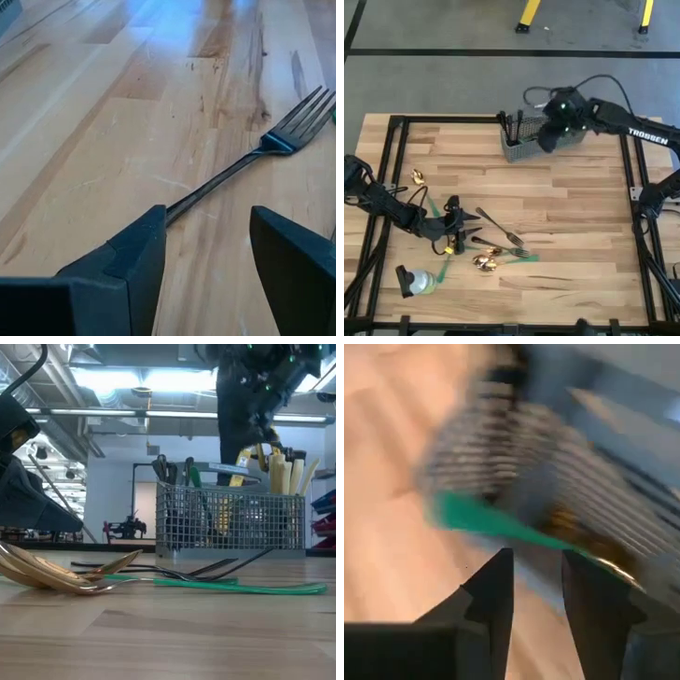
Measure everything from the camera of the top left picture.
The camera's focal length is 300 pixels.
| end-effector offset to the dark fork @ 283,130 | 0.06 m to the right; 0.01 m up; 0.11 m forward. |
